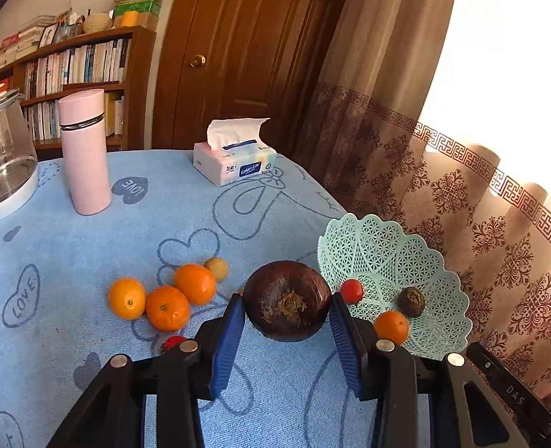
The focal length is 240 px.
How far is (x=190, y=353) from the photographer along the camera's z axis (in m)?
0.07

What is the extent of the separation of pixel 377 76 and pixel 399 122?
0.636ft

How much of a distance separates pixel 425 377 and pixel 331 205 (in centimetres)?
37.8

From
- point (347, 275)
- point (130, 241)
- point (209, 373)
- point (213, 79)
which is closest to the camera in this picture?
point (209, 373)

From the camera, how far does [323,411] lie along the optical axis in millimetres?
156

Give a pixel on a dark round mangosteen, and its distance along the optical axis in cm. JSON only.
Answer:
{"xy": [286, 299], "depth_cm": 10.7}

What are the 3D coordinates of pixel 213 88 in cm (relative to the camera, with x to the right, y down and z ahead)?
(-31.6, -68.3, 106.5)

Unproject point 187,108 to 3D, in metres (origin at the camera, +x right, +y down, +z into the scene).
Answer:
(-0.458, -0.599, 1.096)

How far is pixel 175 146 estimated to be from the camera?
1.20 meters

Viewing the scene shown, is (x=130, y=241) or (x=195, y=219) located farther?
(x=195, y=219)

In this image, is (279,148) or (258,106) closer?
(258,106)

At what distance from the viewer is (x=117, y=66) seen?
29.30 inches

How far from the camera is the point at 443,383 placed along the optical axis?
2.00 inches

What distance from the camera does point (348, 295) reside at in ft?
0.80

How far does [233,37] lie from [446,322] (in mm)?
1312

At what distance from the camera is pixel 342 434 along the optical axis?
13.8cm

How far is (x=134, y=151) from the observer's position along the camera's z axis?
417 mm

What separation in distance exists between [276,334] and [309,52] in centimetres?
132.1
